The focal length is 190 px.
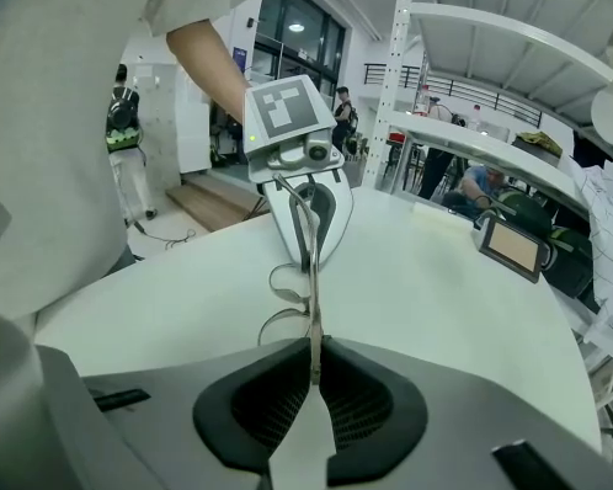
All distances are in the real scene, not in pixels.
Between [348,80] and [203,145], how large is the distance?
209.96 inches

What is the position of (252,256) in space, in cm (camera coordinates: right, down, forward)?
(-6.8, 1.5, 23.3)

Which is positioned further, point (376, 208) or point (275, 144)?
point (376, 208)

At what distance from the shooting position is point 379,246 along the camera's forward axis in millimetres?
287

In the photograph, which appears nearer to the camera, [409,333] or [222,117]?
[409,333]

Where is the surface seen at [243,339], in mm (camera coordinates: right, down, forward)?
(-53, 78, 142)

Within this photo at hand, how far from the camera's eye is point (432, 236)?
1.116 feet

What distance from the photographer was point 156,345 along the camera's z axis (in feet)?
0.397

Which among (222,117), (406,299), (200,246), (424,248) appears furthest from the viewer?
(222,117)

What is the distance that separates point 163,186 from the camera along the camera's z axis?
7.004 ft

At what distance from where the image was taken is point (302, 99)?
15.2 centimetres

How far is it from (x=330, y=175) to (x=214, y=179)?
9.309ft

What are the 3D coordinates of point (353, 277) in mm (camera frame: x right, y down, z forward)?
(57, 40, 220)

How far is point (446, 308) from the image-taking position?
7.22 inches

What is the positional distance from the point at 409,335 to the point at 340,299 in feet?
0.257

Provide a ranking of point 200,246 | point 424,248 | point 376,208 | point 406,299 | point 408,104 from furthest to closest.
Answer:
point 408,104
point 376,208
point 424,248
point 200,246
point 406,299

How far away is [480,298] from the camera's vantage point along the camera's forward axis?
0.647 feet

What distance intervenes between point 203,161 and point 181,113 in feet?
2.535

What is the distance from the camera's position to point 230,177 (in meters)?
2.468

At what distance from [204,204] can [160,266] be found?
6.461 feet

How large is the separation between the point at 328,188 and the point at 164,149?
9.367 feet

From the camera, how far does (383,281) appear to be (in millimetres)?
218

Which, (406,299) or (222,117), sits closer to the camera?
(406,299)
